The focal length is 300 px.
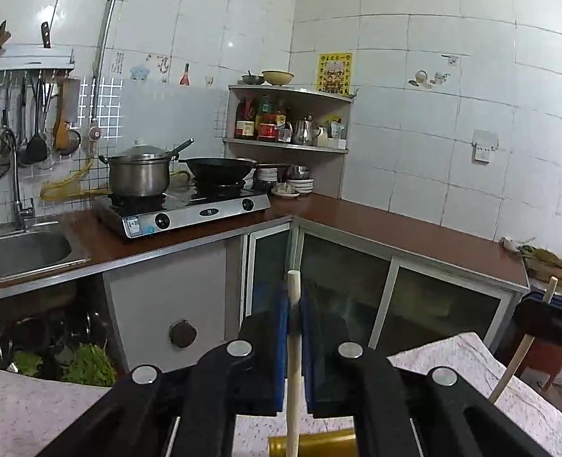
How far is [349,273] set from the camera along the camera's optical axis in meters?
1.378

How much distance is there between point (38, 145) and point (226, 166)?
0.809 m

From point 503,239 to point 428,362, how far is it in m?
1.190

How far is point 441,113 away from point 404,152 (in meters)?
0.321

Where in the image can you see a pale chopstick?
[291,414]

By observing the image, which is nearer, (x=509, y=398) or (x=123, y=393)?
(x=123, y=393)

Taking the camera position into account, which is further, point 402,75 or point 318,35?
point 318,35

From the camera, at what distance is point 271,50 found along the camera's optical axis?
1.804m

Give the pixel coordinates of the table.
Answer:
(24, 424)

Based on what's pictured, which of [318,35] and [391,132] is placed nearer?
[391,132]

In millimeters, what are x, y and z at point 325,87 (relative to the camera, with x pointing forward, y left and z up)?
(1838, -290, 931)

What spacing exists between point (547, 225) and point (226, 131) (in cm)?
192.7

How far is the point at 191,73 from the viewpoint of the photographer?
1.424 metres

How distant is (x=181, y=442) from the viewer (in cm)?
4.9

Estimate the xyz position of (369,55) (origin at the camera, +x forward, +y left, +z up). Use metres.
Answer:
(1.598, -0.539, 1.066)

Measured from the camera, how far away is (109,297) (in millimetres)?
831

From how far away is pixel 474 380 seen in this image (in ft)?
1.493

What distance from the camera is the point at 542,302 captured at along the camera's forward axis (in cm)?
10.3

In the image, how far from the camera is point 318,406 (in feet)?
0.220
